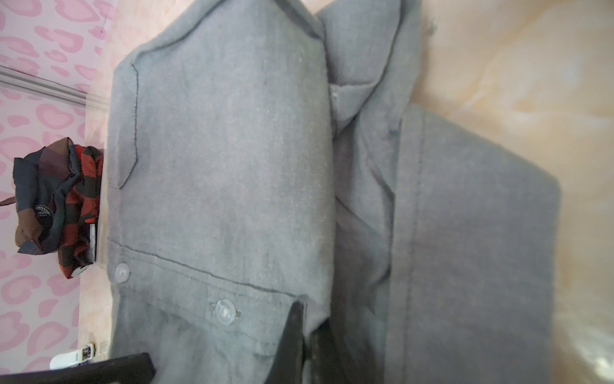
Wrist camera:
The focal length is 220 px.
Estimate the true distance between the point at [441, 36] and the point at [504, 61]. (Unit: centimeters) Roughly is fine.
roughly 2 centimeters
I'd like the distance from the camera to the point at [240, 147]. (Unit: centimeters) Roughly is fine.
The point at [240, 147] sits about 10 centimeters away.
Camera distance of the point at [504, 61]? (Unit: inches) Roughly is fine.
Roughly 3 inches.
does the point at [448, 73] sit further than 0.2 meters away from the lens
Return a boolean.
false
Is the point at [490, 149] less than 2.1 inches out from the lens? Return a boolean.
false
